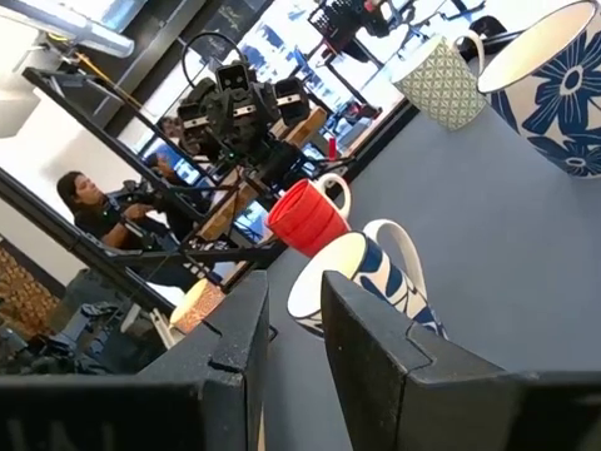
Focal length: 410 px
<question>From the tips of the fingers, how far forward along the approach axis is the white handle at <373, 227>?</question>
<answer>7.5 inches.</answer>
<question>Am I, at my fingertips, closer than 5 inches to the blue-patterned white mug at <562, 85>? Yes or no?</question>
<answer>No.</answer>
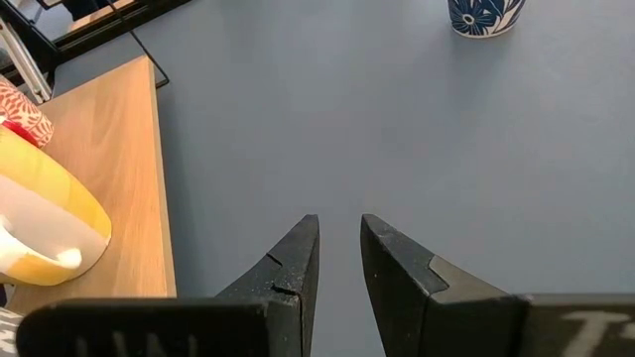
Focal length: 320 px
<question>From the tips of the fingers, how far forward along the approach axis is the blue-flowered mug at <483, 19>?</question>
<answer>10.4 inches.</answer>
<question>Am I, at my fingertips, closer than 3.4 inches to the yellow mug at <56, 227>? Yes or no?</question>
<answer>No.</answer>
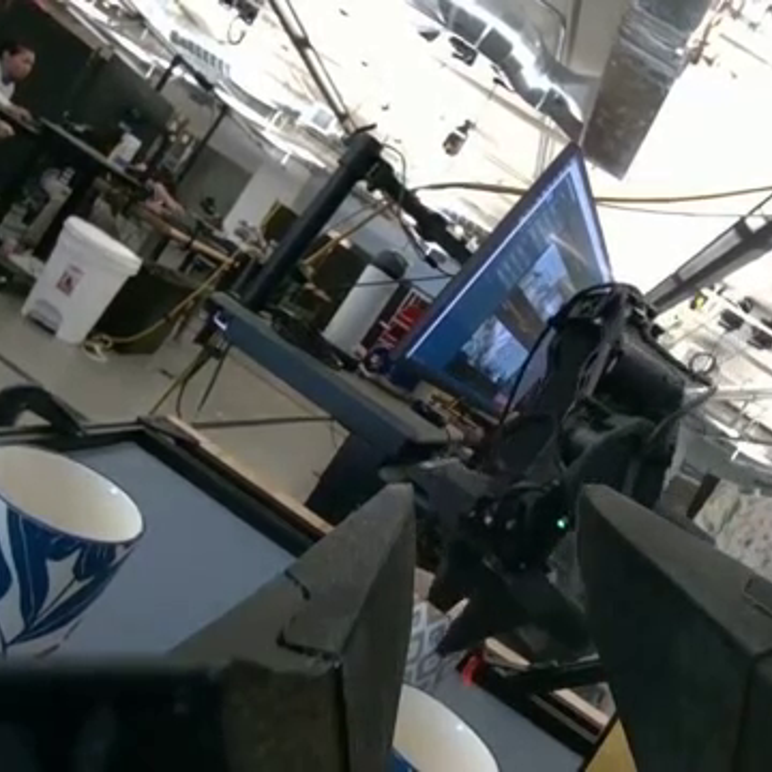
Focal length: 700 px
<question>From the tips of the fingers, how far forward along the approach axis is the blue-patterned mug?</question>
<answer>5.7 inches.</answer>
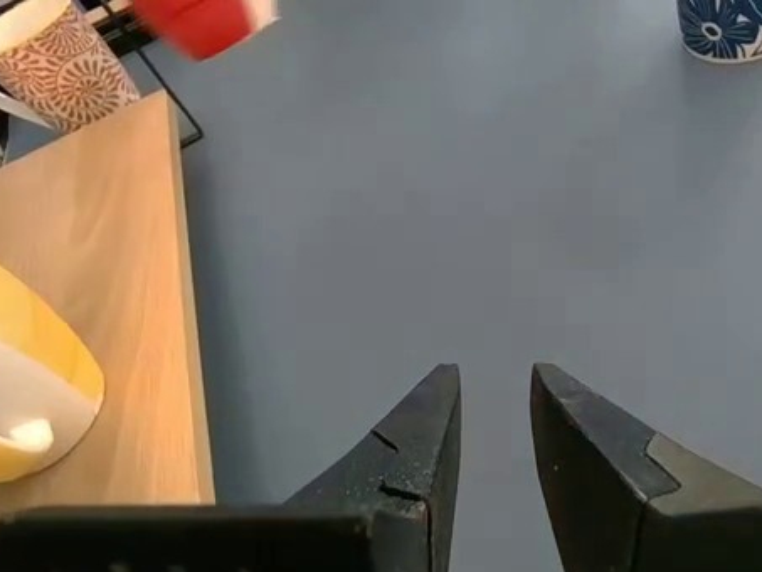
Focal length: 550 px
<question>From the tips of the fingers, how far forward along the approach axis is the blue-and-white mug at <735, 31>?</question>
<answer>10.4 inches.</answer>
